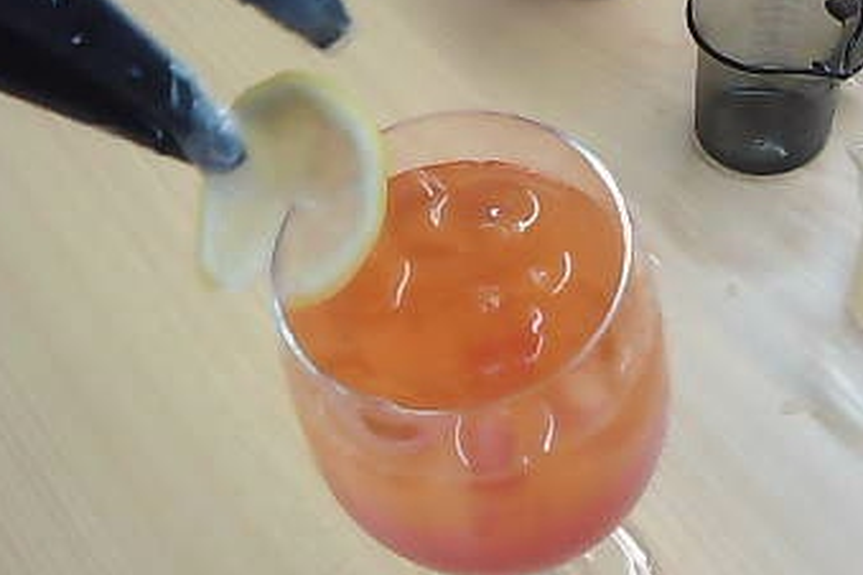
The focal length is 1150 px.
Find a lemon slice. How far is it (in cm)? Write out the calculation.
Pixel: (316, 166)
Edges: (226, 170), (385, 207)
Size in the image = √((385 − 226)² + (207 − 170)²) = 163 px
True size ≈ 2.9 cm
Distance = focal length × true size / size in the image = 1150 × 2.9 / 163 = 20.5 cm
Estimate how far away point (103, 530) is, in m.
0.413
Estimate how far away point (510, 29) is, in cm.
50.5
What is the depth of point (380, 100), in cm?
49.8
